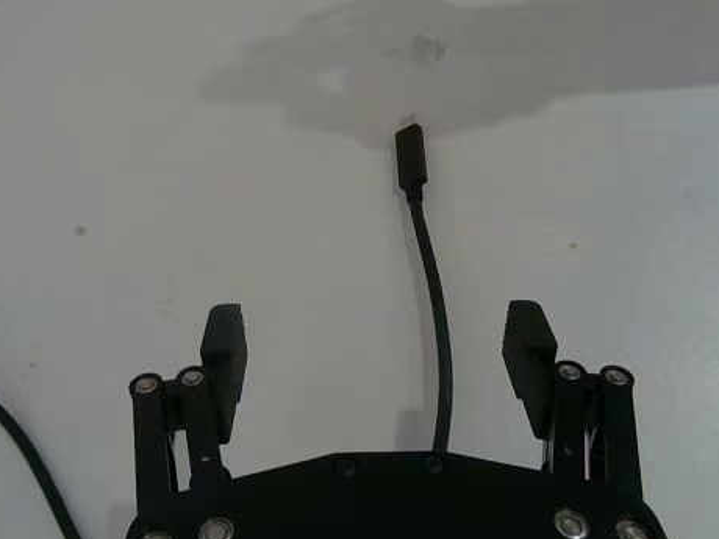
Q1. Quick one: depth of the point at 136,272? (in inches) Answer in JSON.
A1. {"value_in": 11.1}

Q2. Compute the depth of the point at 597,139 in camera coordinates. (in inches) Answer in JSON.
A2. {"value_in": 10.1}

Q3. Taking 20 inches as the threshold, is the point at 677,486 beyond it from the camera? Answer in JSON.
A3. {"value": false}

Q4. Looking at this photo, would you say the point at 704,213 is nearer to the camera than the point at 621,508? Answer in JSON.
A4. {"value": false}

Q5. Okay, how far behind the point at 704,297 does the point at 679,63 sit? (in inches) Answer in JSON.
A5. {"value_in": 1.7}

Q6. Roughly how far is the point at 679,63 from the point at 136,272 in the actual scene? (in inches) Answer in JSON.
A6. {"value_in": 10.2}

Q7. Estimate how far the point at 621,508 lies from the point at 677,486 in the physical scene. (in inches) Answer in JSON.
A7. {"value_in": 4.5}

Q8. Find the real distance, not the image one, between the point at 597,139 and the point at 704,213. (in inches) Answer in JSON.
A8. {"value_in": 2.0}

